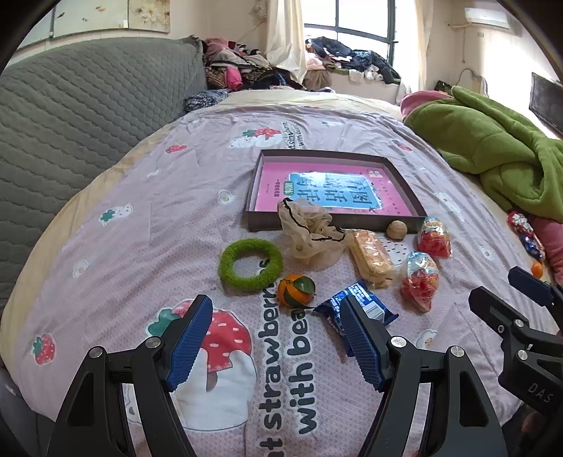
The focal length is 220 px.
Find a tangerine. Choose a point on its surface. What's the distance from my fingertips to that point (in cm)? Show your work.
Where the fingertips would meet: pixel (277, 297), depth ≈ 13.1 cm
Tangerine: pixel (295, 291), depth ≈ 22.1 cm
Ahead = object depth − fingertip depth = 22.1 − 13.1 = 9.0 cm
Right of the fingertips ≈ 1.8 cm
Down from the fingertips ≈ 1.7 cm
Distance = √(ahead² + right² + down²) = √(9.0² + 1.8² + 1.7²) = 9.3 cm
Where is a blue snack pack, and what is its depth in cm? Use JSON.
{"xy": [371, 303], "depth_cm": 20.0}
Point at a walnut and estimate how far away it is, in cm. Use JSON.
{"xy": [397, 230], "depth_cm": 29.2}
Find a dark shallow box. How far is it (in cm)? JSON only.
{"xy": [375, 221], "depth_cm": 30.7}
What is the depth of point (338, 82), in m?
2.106
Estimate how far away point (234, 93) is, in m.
1.350
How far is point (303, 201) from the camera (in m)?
0.275
